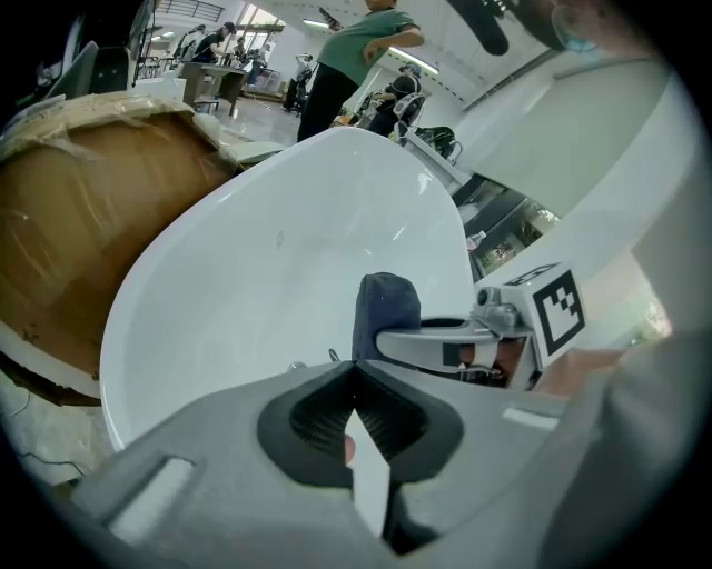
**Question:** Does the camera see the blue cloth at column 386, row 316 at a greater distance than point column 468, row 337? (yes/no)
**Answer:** Yes

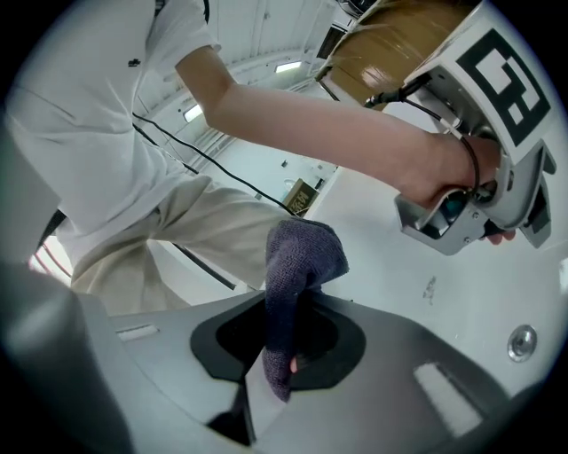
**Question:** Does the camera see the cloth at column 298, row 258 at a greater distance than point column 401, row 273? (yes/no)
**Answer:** No

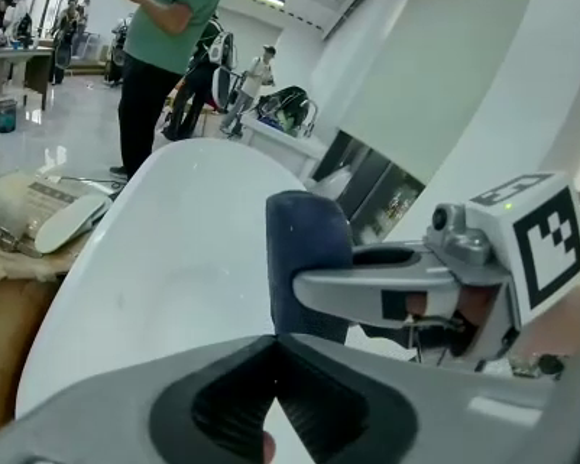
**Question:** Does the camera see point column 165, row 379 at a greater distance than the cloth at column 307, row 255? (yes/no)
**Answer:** No

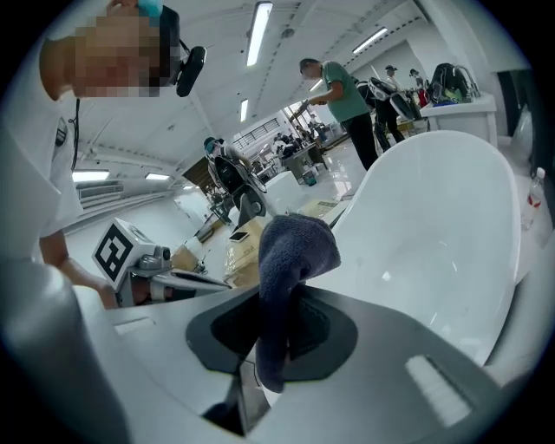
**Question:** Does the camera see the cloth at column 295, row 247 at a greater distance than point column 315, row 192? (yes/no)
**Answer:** No

